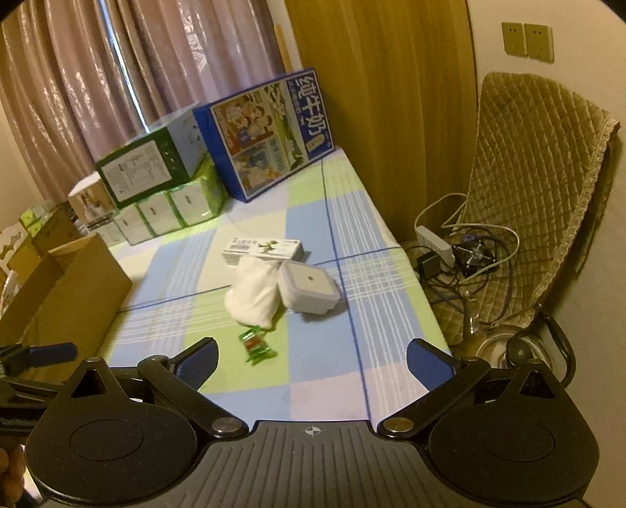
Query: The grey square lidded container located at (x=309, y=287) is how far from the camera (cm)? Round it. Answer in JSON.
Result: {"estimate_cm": 33}
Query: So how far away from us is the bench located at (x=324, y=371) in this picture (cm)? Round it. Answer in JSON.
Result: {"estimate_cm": 29}
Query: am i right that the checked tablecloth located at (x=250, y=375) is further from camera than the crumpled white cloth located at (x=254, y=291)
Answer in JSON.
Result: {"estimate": false}
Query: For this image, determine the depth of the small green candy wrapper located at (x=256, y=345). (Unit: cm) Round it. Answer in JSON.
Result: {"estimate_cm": 32}
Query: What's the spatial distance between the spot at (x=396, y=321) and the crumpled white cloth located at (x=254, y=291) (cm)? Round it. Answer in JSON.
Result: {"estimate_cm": 17}
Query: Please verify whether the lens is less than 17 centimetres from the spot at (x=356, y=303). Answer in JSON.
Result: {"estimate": false}
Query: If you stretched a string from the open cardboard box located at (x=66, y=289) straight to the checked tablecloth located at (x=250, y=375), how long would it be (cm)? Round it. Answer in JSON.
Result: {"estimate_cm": 33}
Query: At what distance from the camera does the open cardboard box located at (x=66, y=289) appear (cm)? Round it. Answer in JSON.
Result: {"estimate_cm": 33}
